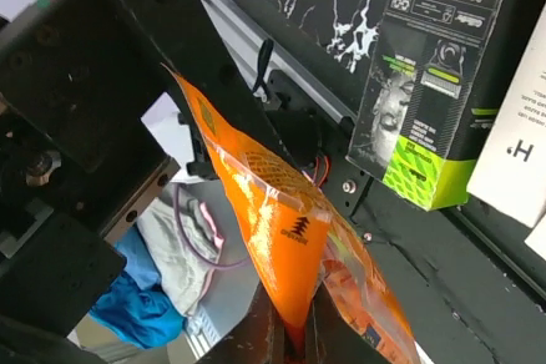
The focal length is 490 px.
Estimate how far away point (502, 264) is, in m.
0.389
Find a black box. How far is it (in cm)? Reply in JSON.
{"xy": [466, 1], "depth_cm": 31.9}
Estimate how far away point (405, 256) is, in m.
0.461
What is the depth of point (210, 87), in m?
0.150
